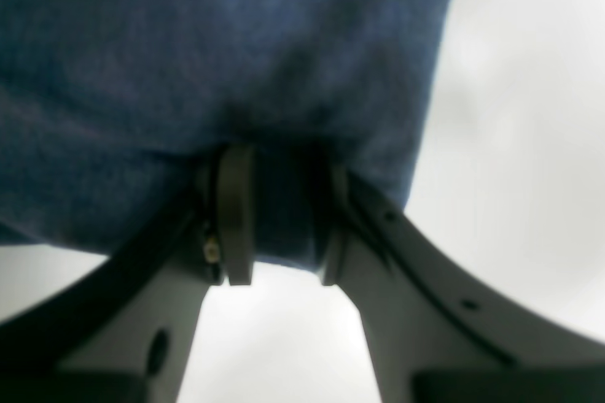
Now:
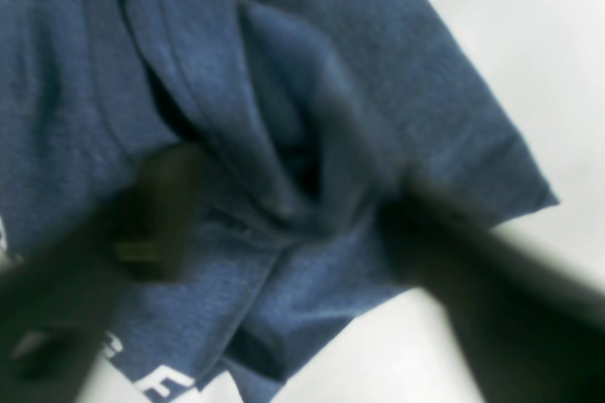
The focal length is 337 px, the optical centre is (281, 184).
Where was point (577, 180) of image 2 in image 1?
out of view
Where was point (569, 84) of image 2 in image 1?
out of view
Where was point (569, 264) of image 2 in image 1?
out of view
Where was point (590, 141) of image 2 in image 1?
out of view
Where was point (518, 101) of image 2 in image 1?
out of view
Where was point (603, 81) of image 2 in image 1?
out of view
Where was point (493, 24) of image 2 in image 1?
out of view
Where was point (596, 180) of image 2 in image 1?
out of view
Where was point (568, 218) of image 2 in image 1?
out of view
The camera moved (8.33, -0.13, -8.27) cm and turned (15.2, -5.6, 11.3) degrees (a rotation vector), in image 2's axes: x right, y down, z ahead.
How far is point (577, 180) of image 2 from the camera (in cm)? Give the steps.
Same point in image 1: out of view, so can't triangulate
Estimated depth ≈ 18.7 cm
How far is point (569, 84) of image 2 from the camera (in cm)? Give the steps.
Same point in image 1: out of view, so can't triangulate
Estimated depth ≈ 18.8 cm
